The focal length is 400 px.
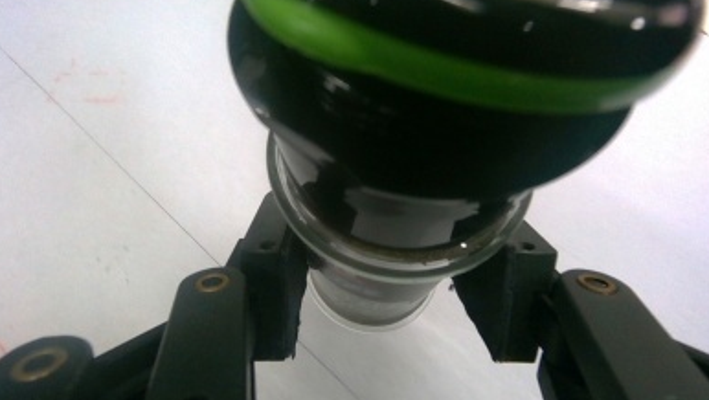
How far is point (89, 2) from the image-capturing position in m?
0.273

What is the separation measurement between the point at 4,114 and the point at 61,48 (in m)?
0.057

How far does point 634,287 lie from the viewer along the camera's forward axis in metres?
0.179

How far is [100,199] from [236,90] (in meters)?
0.094

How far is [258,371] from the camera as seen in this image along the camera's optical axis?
0.161 metres

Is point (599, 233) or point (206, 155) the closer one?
point (599, 233)

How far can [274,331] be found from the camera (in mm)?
73

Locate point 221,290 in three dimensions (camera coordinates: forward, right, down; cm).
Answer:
(6.4, -2.2, 1.5)

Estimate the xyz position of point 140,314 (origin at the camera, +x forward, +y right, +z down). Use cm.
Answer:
(17.2, -9.4, 5.0)

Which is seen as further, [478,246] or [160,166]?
[160,166]

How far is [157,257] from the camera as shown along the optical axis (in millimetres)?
184

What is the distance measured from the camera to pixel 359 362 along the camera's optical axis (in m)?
0.163

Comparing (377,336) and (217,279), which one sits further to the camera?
(377,336)

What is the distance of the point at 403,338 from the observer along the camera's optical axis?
0.550 ft

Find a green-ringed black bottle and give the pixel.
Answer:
[414,156]

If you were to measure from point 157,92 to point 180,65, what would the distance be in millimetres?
25

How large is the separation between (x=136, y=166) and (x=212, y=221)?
0.186ft

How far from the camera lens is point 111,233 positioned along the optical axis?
0.190m
